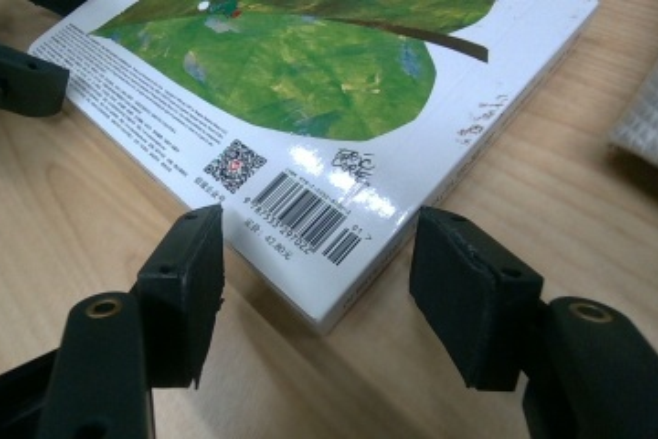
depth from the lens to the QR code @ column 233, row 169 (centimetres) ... 11.5
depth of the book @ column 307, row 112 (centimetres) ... 12.7
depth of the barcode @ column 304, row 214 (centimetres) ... 9.8
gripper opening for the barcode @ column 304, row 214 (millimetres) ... 11
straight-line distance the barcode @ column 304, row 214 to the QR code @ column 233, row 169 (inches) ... 1.1
